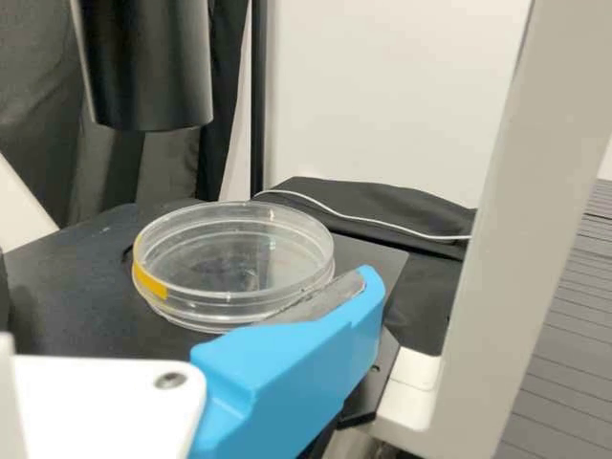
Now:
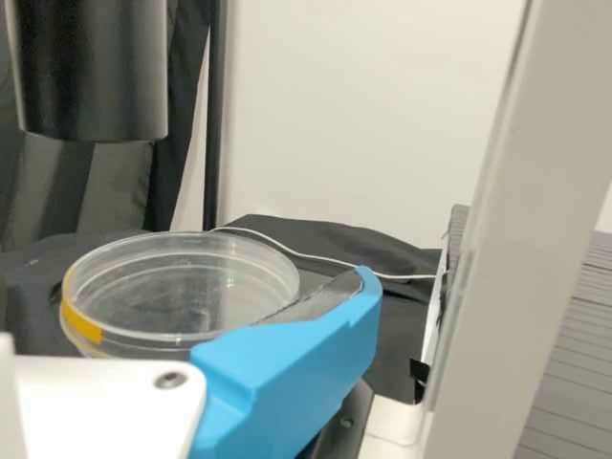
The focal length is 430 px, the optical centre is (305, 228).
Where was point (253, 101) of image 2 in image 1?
[293, 142]
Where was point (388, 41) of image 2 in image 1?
[419, 81]
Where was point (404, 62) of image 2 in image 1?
[436, 100]
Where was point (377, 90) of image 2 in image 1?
[410, 127]
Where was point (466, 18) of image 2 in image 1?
[494, 56]
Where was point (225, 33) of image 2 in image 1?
[266, 83]
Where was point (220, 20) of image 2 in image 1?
[262, 71]
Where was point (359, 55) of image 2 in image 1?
[391, 96]
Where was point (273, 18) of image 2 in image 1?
[311, 66]
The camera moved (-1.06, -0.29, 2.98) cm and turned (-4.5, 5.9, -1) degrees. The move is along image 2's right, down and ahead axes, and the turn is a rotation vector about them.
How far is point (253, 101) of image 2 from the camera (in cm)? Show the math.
In image 1: (293, 142)
Lens distortion: small
Without the rotation = (293, 142) rotated by (4.5, -5.9, 1) degrees = (250, 105)
Parallax in y = 105 − 101 = 4 px, too small to triangulate
Estimated depth ≈ 79.6 cm
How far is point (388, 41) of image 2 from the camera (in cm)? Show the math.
In image 1: (419, 81)
Lens distortion: small
Without the rotation = (419, 81) rotated by (4.5, -5.9, 1) degrees = (378, 48)
Parallax in x = 378 − 388 = -10 px
Pixels from centre = 378 − 305 = 73 px
Depth = (focal length × move right − pixels from centre × move ahead) / parallax = (430 × (-1.06) − 73 × 2.98) / (-10) = (-455.8 − 217.54) / (-10) = -673.34 / (-10) = 67.3 cm
